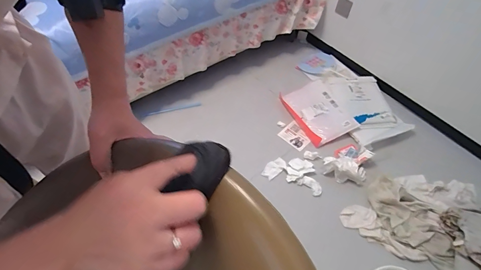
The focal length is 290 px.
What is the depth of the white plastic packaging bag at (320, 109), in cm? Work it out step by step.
Endpoints: (280, 96), (359, 124)
True size ≈ 42.8 cm
Apparent size = √((359 - 280)² + (124 - 96)²) = 84 px
Distance = focal length × true size / apparent size = 290 × 42.8 / 84 = 147.8 cm
